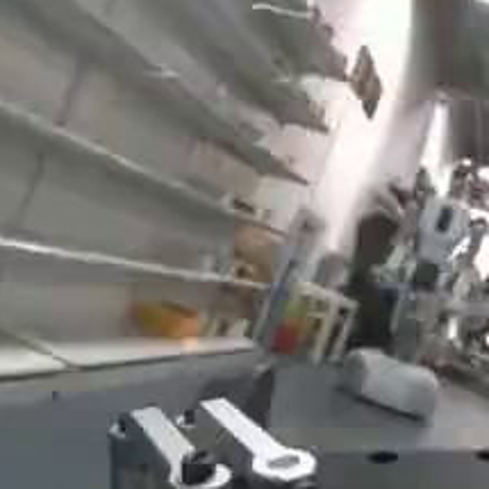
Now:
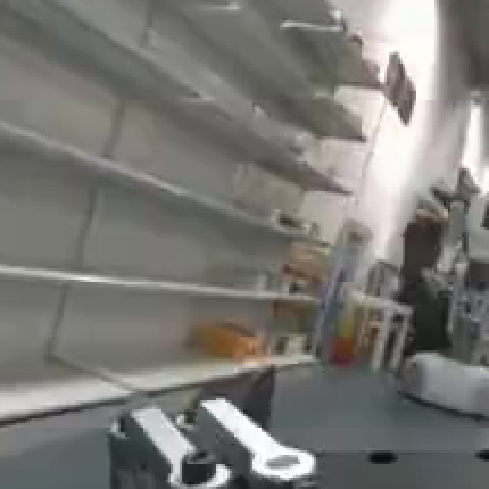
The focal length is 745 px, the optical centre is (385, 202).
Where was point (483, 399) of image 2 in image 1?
[421, 399]
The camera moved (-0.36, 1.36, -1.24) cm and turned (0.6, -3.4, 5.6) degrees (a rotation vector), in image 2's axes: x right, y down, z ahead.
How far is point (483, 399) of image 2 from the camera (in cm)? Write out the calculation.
Match in image 1: (421, 399)
Lens distortion: small
Corrected for the turn = (421, 399) rotated by (-0.6, 3.4, -5.6) degrees = (485, 402)
Disparity in y = 402 - 399 = 3 px, too small to triangulate
Depth by eye ≈ 398.1 cm
